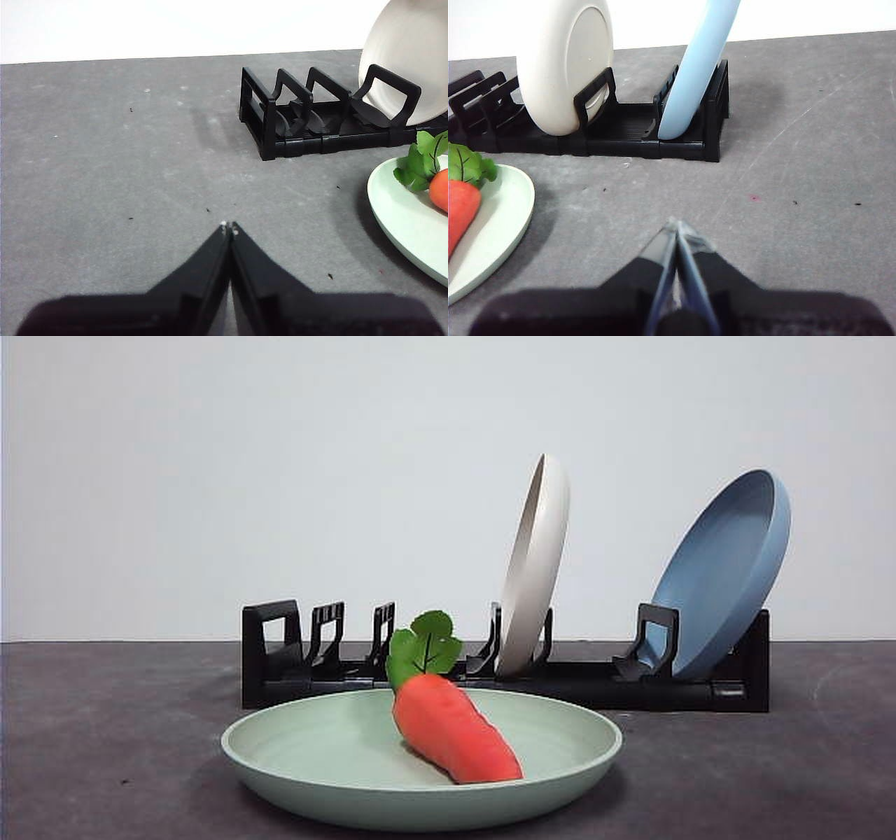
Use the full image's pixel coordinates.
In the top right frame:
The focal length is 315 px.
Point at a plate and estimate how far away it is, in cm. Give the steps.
Pixel: (497, 224)
Edge pixels: (466, 294), (521, 170)
Size in the image = √((521 − 466)² + (294 − 170)²) = 136 px
True size ≈ 13.6 cm
Distance from the camera = focal length × true size / size in the image = 315 × 13.6 / 136 = 31.5 cm
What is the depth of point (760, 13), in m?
0.671
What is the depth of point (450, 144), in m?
0.334
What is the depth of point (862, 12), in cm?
63.4
